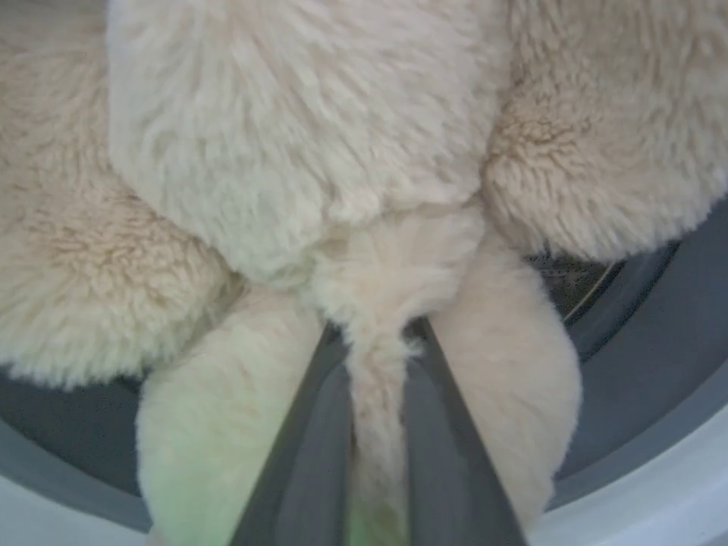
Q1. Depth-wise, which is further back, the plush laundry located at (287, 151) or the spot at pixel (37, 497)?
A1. the spot at pixel (37, 497)

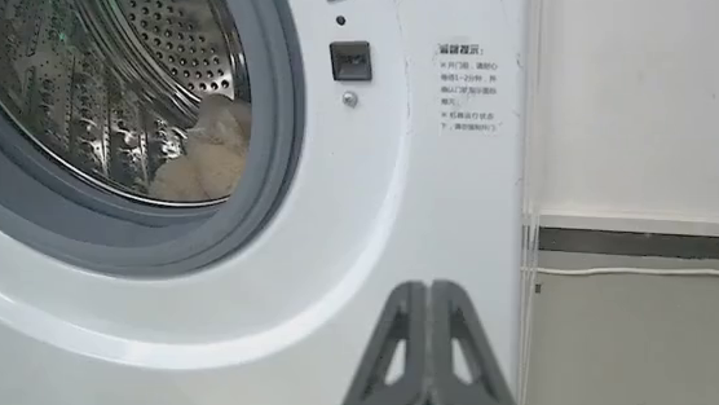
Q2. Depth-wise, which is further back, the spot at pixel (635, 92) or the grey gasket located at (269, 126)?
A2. the spot at pixel (635, 92)

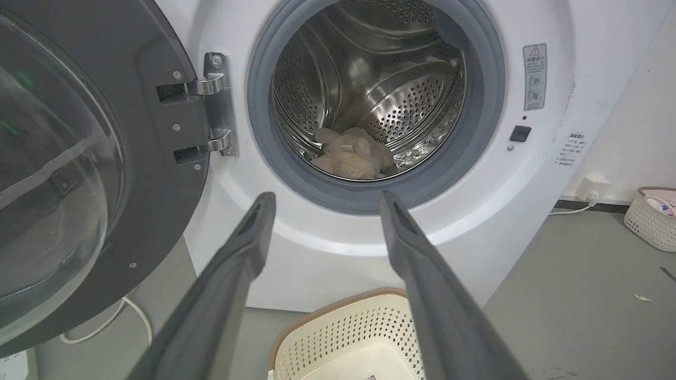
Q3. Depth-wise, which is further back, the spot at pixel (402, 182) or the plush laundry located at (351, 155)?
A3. the plush laundry located at (351, 155)

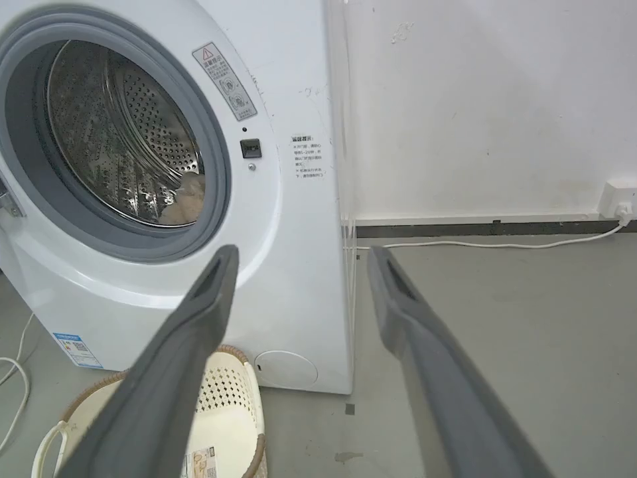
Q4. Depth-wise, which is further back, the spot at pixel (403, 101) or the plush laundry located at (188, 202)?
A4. the spot at pixel (403, 101)

